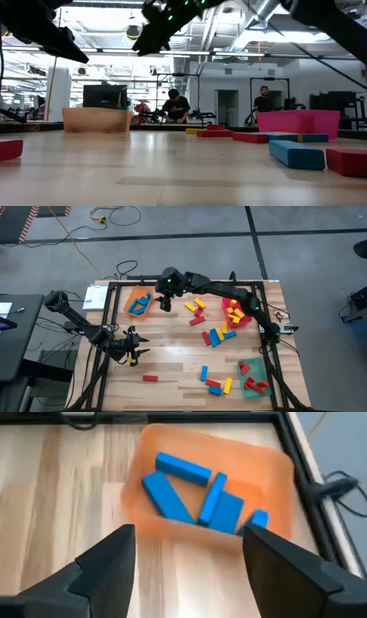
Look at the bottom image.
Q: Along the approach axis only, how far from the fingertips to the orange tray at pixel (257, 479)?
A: 288 millimetres
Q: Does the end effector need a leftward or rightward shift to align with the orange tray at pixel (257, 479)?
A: right
